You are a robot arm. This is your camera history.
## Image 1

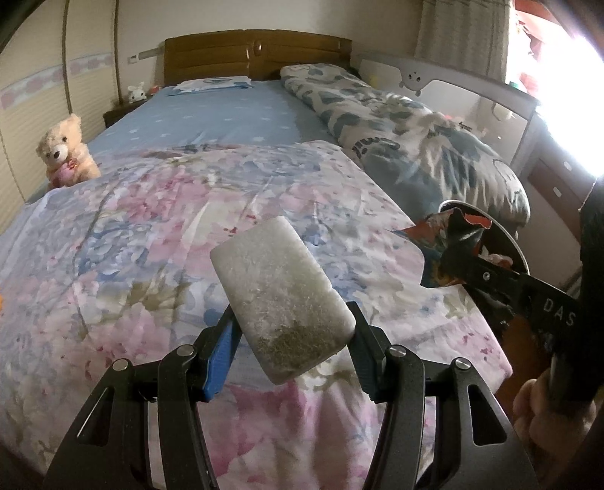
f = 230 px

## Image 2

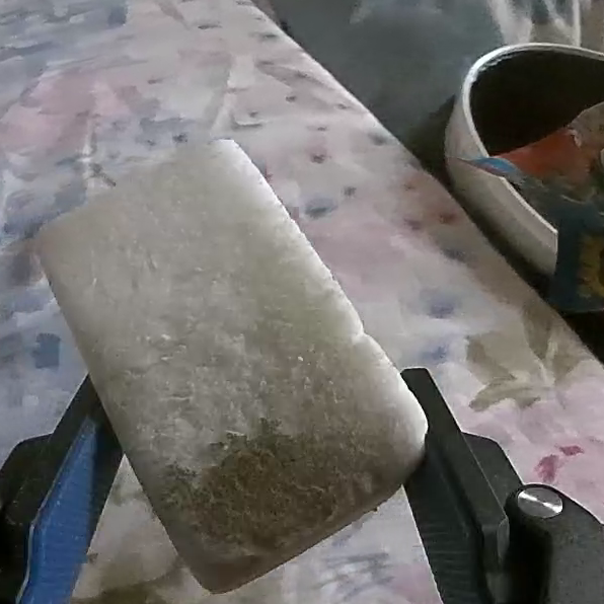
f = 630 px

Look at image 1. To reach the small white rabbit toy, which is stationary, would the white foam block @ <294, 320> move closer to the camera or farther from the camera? farther
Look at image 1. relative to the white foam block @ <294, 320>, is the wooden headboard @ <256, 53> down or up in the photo up
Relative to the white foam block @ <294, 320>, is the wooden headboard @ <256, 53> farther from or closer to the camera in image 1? farther
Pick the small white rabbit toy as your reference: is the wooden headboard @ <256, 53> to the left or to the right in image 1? right
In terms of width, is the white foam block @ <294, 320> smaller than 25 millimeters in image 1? no
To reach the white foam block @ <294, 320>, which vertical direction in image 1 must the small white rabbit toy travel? down
